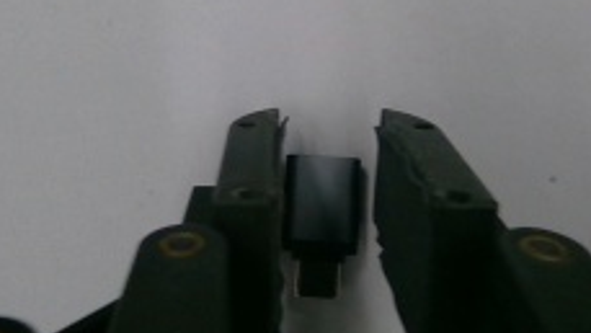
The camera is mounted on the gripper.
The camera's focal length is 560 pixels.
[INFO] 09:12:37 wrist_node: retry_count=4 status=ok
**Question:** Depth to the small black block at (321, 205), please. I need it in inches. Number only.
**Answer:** 4.1

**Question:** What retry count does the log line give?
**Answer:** The log line gives a retry count of 4.

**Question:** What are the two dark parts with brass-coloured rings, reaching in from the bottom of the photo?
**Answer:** They are the fingers of a gripper.

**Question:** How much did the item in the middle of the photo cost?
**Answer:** The photo can't show what it cost, so I can't tell.

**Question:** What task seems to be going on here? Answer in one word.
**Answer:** Grasping

